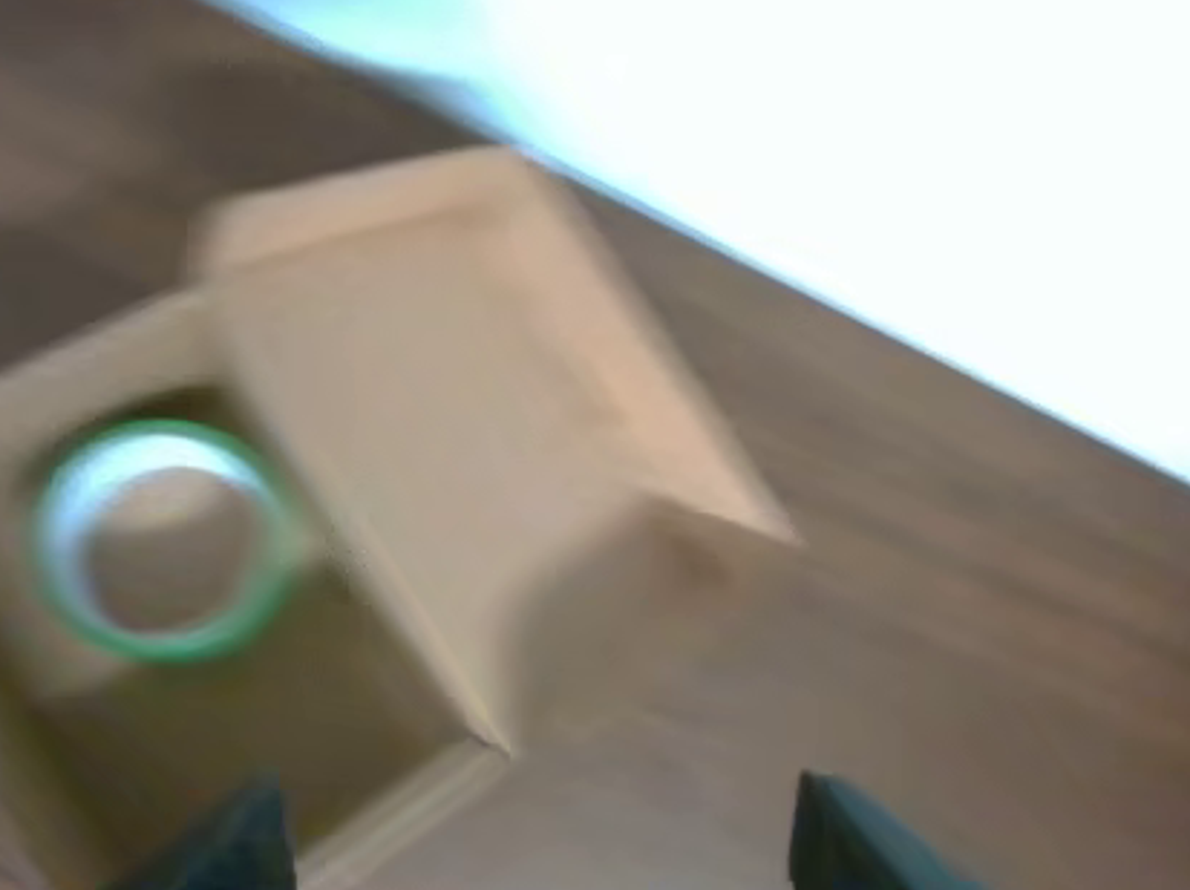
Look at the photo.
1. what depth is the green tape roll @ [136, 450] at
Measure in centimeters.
36.9 cm.
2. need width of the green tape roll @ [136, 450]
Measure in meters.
0.104 m.
